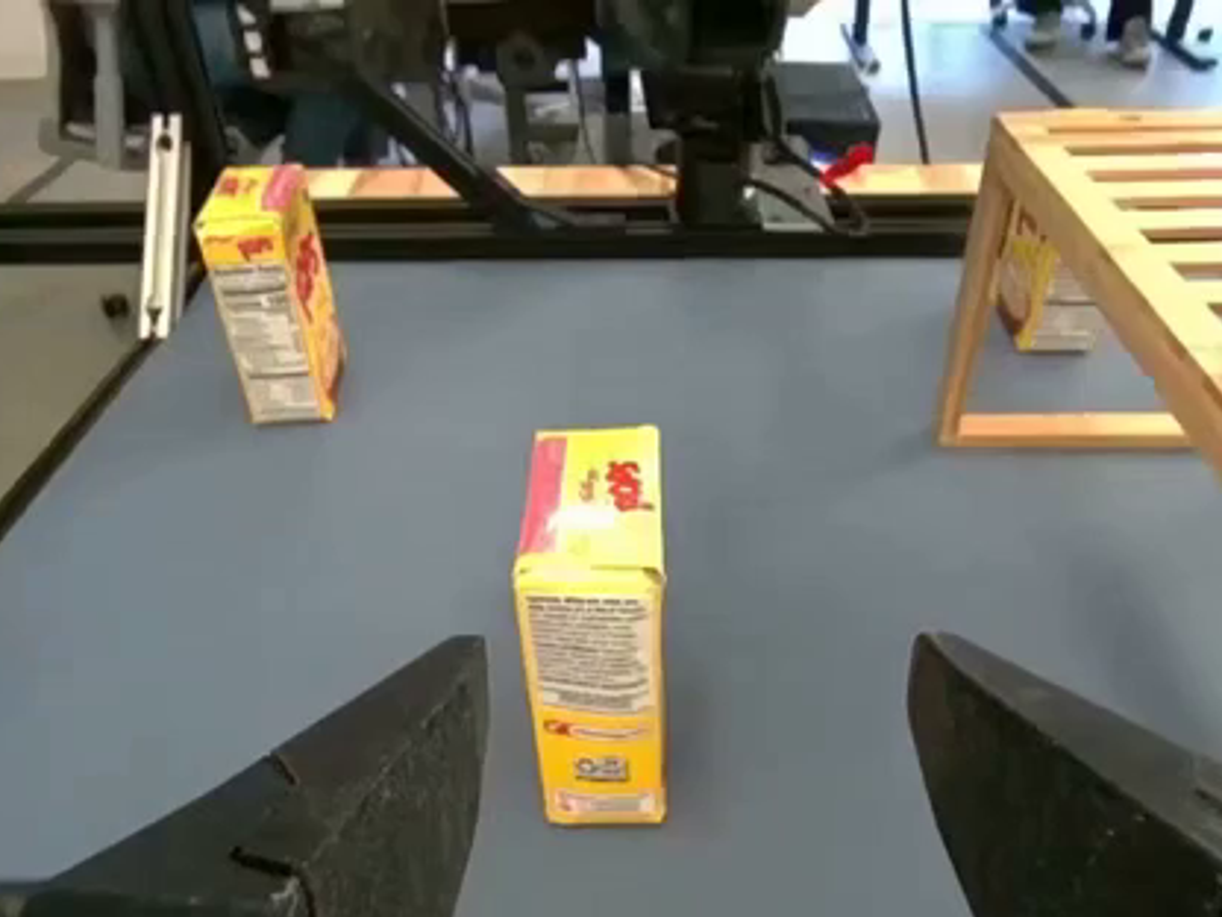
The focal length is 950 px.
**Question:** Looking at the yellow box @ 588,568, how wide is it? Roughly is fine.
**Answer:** 4 cm

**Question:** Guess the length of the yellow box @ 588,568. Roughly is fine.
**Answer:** 14 cm

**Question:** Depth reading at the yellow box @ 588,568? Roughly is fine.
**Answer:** 27 cm

